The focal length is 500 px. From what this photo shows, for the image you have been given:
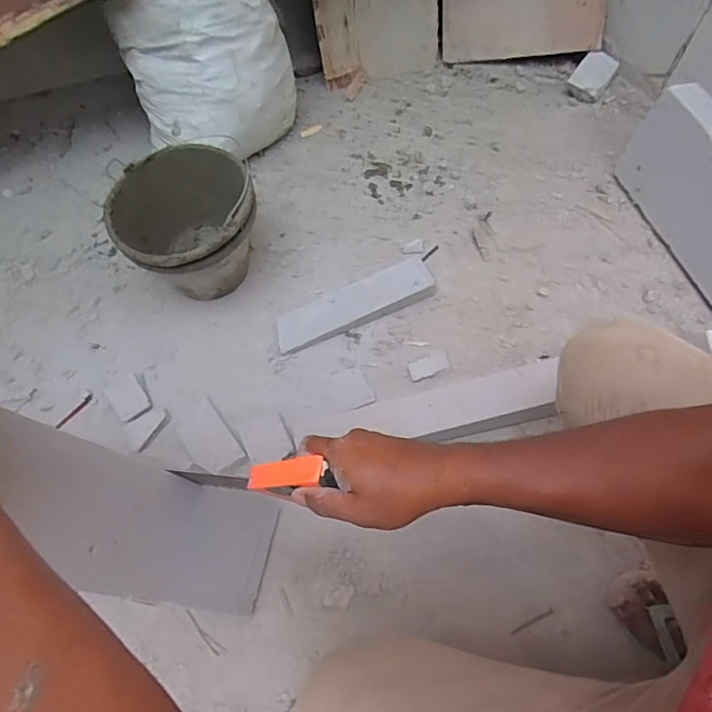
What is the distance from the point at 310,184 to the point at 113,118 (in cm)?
54.5

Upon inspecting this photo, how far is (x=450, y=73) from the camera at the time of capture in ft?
4.262

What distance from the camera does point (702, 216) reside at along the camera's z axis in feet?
3.078

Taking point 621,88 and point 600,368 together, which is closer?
point 600,368

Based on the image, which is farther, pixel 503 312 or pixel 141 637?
pixel 503 312

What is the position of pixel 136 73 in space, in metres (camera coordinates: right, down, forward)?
(-0.457, -0.588, 1.034)

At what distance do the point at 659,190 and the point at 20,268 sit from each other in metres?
1.329

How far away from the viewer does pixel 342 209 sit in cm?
109.9

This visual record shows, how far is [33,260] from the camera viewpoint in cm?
106.1

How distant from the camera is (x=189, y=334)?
0.970m

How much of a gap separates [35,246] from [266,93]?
1.972 ft

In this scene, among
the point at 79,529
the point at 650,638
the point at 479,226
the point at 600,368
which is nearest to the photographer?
the point at 79,529

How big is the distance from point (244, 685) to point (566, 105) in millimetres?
1385

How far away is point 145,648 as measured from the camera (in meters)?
0.679

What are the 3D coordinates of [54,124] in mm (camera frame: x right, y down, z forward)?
(-765, -587, 1260)

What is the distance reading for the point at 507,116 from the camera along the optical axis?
1226mm

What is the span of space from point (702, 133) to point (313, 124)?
0.816m

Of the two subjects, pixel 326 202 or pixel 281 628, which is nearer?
pixel 281 628

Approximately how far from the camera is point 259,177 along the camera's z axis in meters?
1.151

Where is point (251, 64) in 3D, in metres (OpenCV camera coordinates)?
(-0.212, -0.594, 1.010)

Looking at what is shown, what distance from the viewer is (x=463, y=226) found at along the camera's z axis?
1.058 metres

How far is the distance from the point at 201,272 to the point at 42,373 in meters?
0.360

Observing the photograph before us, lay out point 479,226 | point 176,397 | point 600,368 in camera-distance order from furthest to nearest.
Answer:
point 479,226 → point 176,397 → point 600,368
